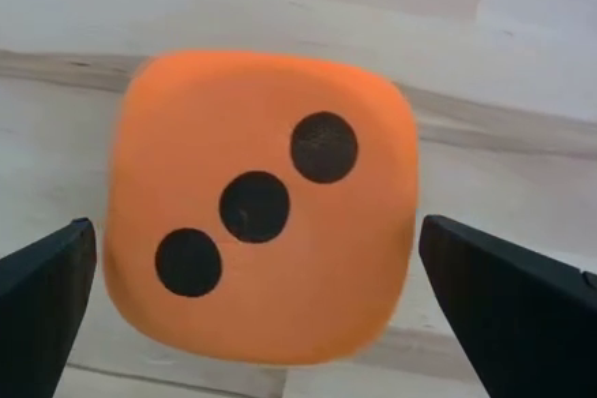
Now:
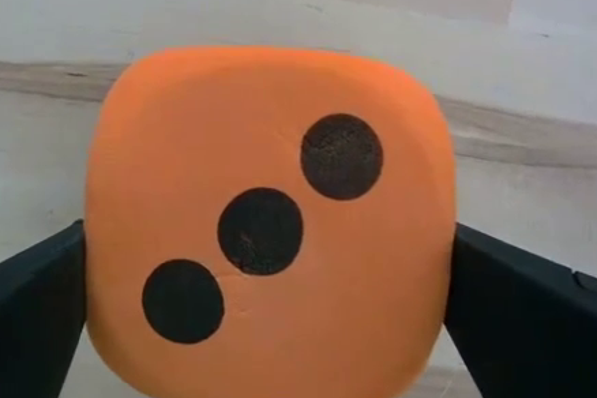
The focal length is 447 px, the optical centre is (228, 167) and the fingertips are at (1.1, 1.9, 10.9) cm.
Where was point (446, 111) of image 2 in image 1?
[419, 101]
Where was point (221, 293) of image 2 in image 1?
[220, 257]
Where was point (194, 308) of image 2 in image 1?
[198, 268]
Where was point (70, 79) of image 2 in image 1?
[76, 69]
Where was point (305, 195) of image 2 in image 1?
[293, 178]
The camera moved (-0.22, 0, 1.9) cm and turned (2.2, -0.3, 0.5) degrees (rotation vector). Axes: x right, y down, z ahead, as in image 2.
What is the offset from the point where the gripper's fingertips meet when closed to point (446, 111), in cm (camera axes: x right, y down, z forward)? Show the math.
Match in image 1: (419, 101)
Lens distortion: small
Corrected for the turn = (419, 101) rotated by (-2.2, 0.3, -0.5) degrees = (420, 117)
Parallax in x = 420 - 446 = -26 px
Pixels from centre = 420 - 228 = 192 px
Depth = (focal length * move right - pixels from centre * move ahead) / parallax = (447 * (-0.22) - 192 * 1.9) / (-26) = (-98.34 - 364.8) / (-26) = -463.14 / (-26) = 17.8 cm
Right of the camera = (x - centre x) * depth / focal length = (446 - 228) * 17.8 / 447 = 8.7 cm
Down from the camera = (y - centre y) * depth / focal length = (111 - 167) * 17.8 / 447 = -2.2 cm
Offset = (right, down, depth) - fingertips = (8.7, -2.2, 17.8) - (1.1, 1.9, 10.9) = (7.6, -4.1, 6.9) cm
Would the fingertips close on that exact spot? no
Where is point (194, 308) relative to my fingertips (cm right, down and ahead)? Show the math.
Match in image 1: (198, 268)
Lens distortion: small
Corrected for the turn = (198, 268) rotated by (-2.2, 0.3, -0.5) degrees = (201, 286)
Parallax in y = 286 - 308 = -22 px
Pixels from centre = 286 - 167 = 119 px
Depth = (focal length * move down - pixels from centre * move ahead) / parallax = (447 * 0 - 119 * 1.9) / (-22) = (0 - 226.1) / (-22) = -226.1 / (-22) = 10.3 cm
Right of the camera = (x - centre x) * depth / focal length = (194 - 228) * 10.3 / 447 = -0.8 cm
Down from the camera = (y - centre y) * depth / focal length = (308 - 167) * 10.3 / 447 = 3.2 cm
Offset = (right, down, depth) - fingertips = (-0.8, 3.2, 10.3) - (1.1, 1.9, 10.9) = (-1.9, 1.3, -0.6) cm
Would the fingertips close on that exact spot? maybe
